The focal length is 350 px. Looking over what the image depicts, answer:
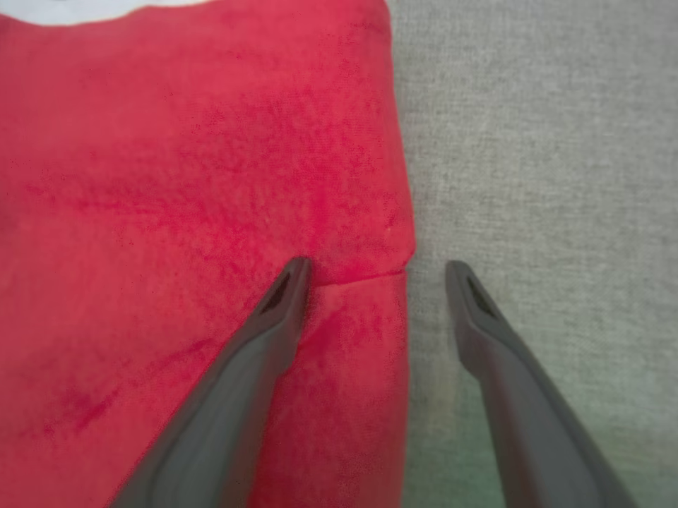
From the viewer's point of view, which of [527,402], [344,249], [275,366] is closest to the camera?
[527,402]

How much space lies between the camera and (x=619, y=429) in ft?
0.272

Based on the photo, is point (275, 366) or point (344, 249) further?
point (344, 249)

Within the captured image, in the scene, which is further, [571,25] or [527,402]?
[571,25]

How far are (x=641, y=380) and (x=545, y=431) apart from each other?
53 millimetres

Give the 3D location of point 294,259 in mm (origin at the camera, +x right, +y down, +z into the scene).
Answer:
(-13, 1, 104)

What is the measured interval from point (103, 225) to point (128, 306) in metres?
0.031

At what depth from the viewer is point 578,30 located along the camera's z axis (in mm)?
108

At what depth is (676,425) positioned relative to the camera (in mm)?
79

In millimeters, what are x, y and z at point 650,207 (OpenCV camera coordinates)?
(92, -14, 91)

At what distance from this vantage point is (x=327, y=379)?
0.326 ft

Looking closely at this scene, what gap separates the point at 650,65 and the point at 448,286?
10.2 centimetres

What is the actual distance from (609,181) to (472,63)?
0.199ft

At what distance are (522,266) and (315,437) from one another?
0.251 ft

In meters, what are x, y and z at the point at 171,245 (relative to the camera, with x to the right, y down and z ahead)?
(-0.055, -0.003, 0.121)

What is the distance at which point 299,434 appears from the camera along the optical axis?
98mm

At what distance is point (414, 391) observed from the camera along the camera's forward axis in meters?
0.098

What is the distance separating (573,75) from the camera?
10.5 cm

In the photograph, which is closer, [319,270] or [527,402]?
[527,402]

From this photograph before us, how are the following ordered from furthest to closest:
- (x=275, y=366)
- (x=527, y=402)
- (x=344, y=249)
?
(x=344, y=249)
(x=275, y=366)
(x=527, y=402)

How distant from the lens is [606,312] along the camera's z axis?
0.291 ft

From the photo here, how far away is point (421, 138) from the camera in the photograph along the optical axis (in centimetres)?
11.3

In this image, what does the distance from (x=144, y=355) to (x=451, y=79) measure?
13.6 centimetres
